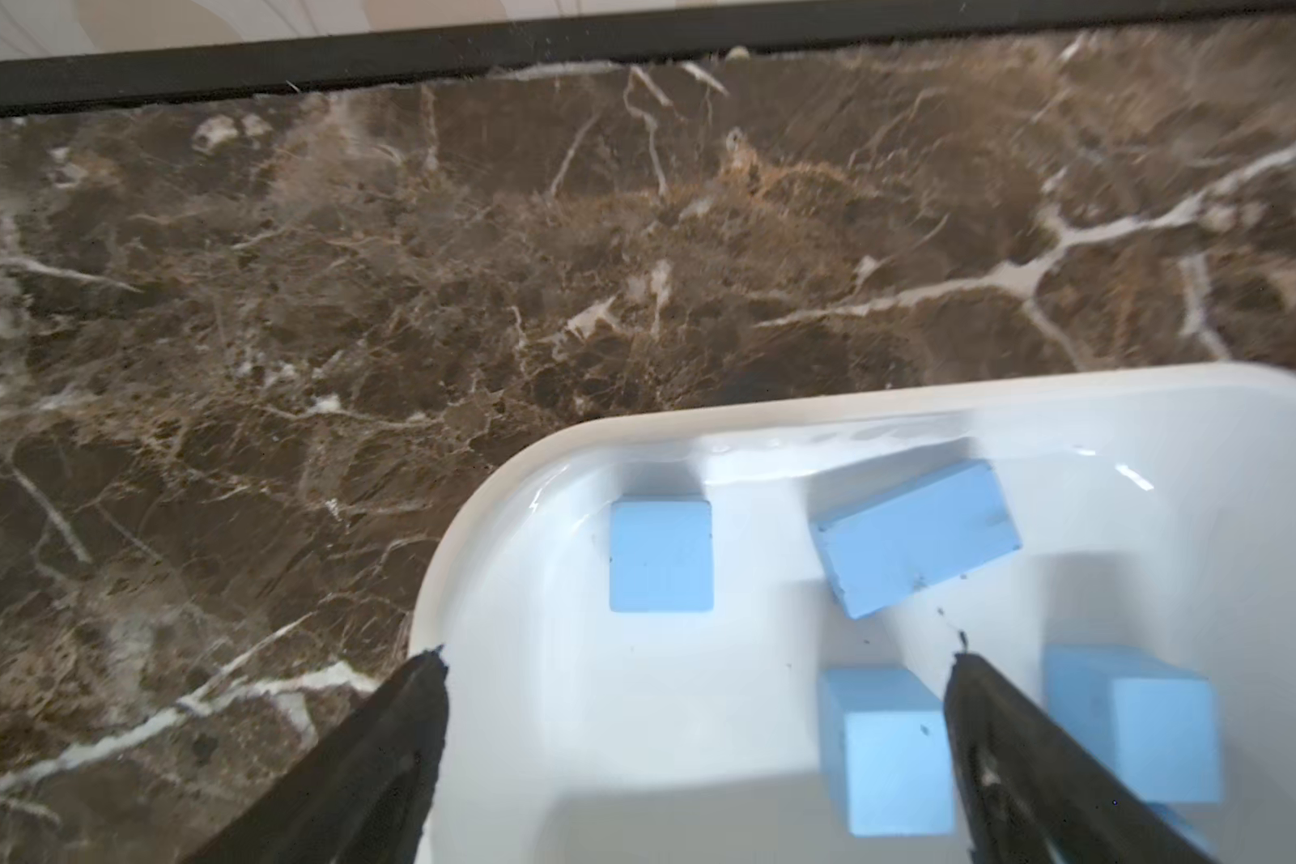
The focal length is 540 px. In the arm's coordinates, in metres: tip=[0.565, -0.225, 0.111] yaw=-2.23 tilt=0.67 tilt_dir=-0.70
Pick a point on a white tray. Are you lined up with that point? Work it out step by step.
White tray: pixel (512, 474)
Going straight down, the gripper lands at: (689, 611)
Gap right in the picture ≈ -0.041 m
Gap up in the picture ≈ 0.035 m
Picture right, in the arm's axes = (cos(yaw), sin(yaw)) = (cos(-2.23), sin(-2.23)) = (-0.612, -0.790)
Picture up, in the arm's axes = (-sin(yaw), cos(yaw)) = (0.790, -0.612)
Move = gap right · picture right + gap up · picture up = -0.041 · (-0.612, -0.790) + 0.035 · (0.790, -0.612) = (0.053, 0.011) m
Goal = tip + move = (0.565, -0.225) + (0.053, 0.011) = (0.618, -0.214) m
Length of the move = √(0.053² + 0.011²) = 0.054 m
Lined up (within 0.02 m)? 0.054 ≥ 0.02, so no
